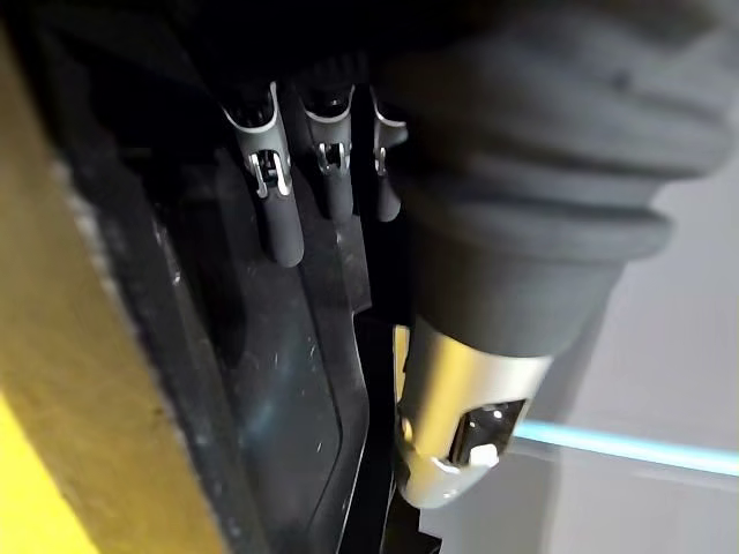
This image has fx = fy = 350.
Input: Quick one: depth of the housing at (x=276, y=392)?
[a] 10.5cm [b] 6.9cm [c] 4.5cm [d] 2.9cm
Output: a
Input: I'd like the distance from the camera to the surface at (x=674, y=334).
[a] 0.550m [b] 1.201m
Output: a
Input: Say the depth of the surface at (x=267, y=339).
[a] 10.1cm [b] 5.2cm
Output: a
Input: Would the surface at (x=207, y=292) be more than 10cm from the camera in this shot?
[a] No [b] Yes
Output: a
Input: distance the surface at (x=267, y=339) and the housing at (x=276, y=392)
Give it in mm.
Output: 17mm
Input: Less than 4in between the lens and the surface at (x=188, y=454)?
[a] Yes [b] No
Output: a
